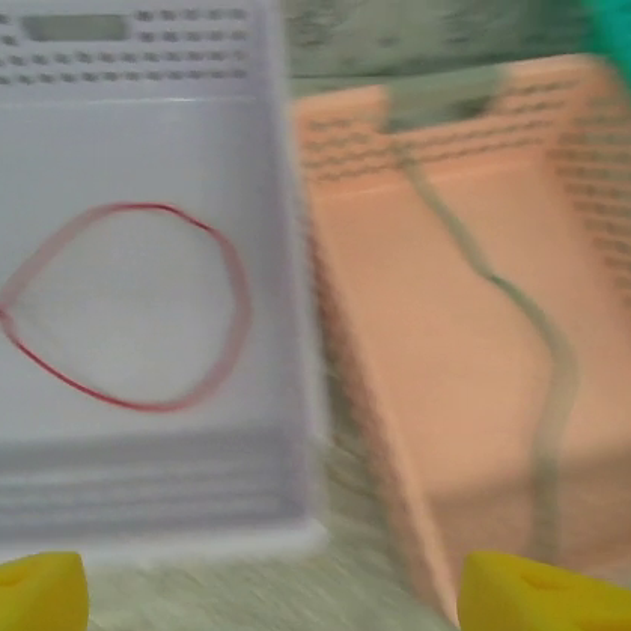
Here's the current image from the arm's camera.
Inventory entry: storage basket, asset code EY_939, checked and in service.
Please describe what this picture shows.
A blurry view of a pale lavender basket holding a red loop and a peach-orange basket holding a greenish strand, with yellow gripper tips at the bottom edge.
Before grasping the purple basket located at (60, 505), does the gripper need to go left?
Yep.
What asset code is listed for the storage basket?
The asset code listed is EY_939.
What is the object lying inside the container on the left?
It is a thin red cord or band laid out in a loop.
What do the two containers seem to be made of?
Molded plastic
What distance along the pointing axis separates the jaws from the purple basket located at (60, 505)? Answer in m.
0.192 metres.
